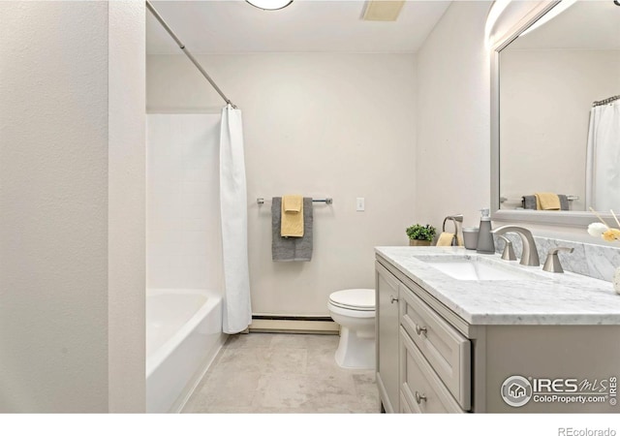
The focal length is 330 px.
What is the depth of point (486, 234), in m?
1.527
